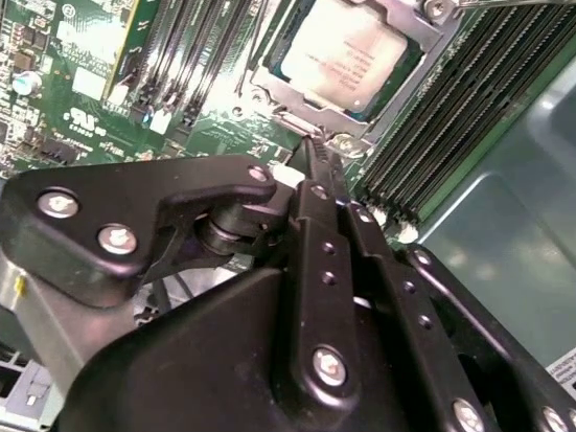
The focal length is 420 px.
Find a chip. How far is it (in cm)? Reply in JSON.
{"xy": [343, 54], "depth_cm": 17.6}
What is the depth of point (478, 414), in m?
0.07
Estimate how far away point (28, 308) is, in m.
0.07
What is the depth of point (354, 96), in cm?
18.6
